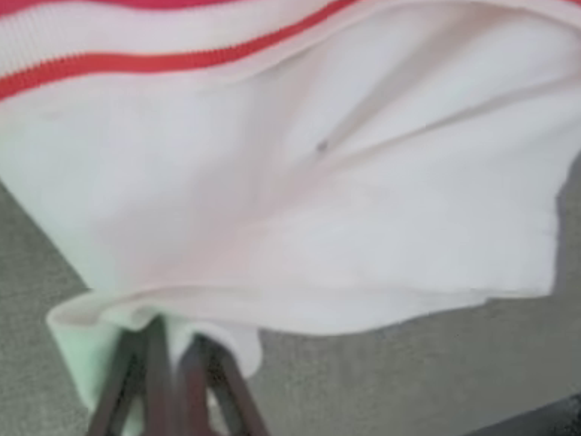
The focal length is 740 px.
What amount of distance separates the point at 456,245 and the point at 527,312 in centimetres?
5.7

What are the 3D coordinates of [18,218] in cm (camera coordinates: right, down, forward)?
(-5.9, 0.0, 15.4)

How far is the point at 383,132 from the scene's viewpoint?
0.161 metres

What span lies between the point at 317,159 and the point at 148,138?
1.43 inches

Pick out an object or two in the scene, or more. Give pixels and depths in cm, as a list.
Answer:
- garment (274, 208): 15.4 cm

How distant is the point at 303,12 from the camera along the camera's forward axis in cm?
15.9

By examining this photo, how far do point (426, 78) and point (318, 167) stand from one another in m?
0.031

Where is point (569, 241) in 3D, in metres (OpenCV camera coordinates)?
(0.074, 0.006, 0.209)

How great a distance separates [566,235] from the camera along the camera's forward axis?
0.208 metres

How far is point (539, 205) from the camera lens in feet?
0.573

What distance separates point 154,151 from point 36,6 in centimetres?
3.7

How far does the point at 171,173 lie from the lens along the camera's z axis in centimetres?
14.9

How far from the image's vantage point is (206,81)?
0.151 metres

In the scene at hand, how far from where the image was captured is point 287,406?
19.0 centimetres

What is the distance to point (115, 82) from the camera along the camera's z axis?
0.145 meters
